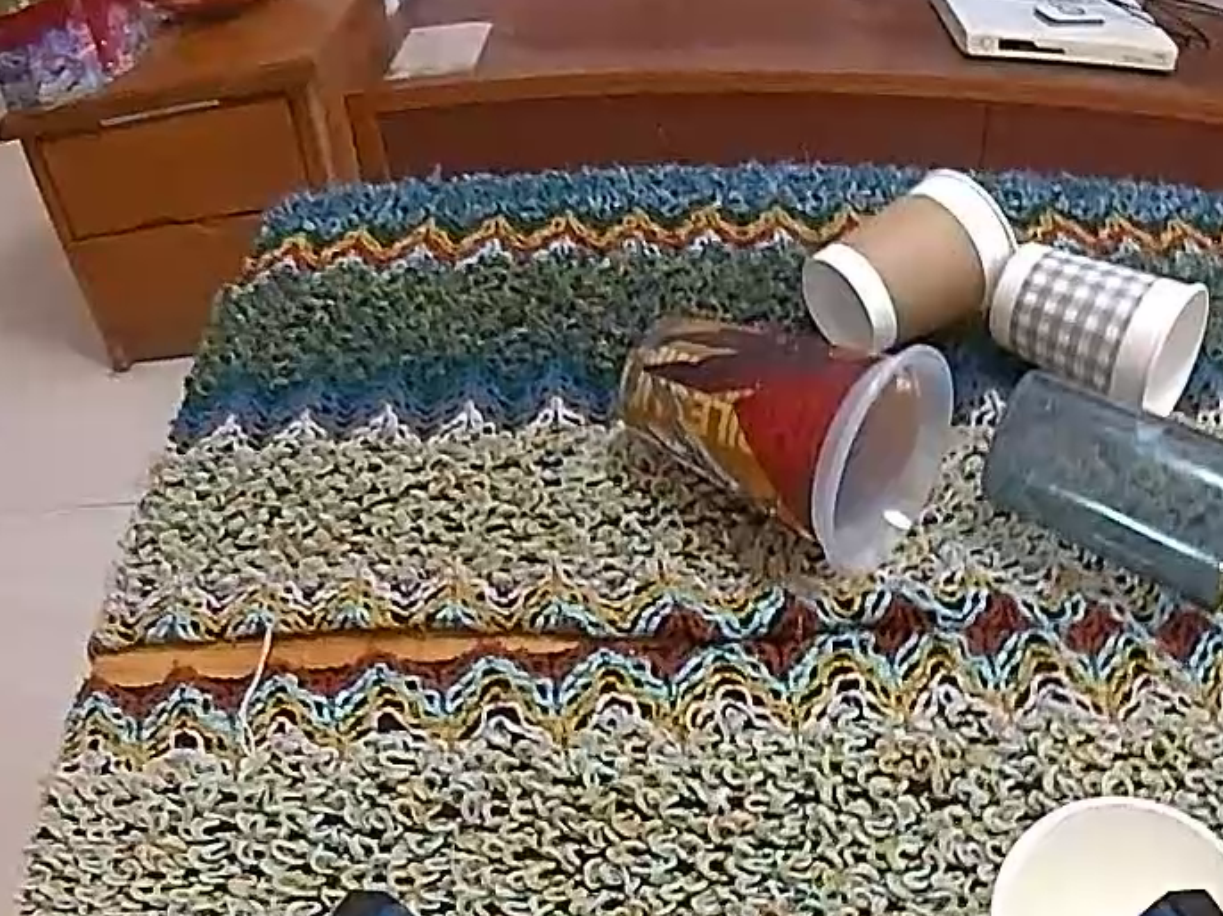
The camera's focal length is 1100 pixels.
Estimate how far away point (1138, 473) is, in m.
0.396
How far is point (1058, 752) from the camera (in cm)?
38.3
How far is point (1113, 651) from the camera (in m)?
0.408
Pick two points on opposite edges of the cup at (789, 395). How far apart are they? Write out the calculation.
Real size ≈ 12.5 cm
Edges: (670, 317), (930, 487)
Size in the image = √((930 − 670)² + (487 − 317)²) = 311 px
